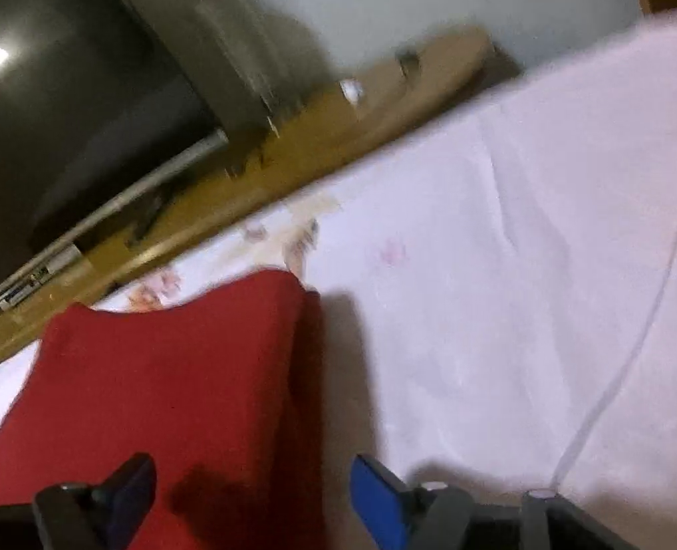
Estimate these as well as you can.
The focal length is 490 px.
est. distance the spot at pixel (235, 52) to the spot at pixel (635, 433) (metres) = 0.884
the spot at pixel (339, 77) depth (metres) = 0.995
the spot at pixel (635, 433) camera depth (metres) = 0.147
